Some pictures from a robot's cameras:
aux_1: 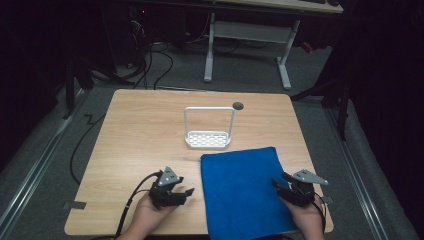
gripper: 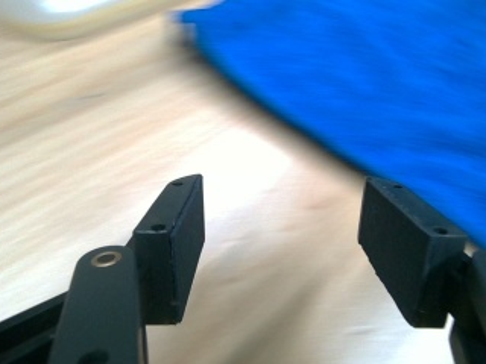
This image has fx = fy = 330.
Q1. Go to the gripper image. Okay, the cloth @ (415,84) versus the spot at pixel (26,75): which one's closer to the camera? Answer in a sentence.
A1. Pretty sure it's the spot at pixel (26,75).

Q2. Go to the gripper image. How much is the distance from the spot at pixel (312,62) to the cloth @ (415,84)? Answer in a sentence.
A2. The distance is about 2.5 inches.

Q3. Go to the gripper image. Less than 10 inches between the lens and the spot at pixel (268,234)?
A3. yes

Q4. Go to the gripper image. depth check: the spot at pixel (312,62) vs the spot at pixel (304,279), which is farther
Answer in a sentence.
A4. That's the spot at pixel (312,62).

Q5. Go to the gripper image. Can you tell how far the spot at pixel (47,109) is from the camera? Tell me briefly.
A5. 6.0 inches from the camera.

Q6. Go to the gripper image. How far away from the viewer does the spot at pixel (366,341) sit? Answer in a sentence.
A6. Its depth is about 4.7 inches.

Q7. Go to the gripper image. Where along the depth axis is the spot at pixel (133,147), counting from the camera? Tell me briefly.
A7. Close to 5.9 inches.

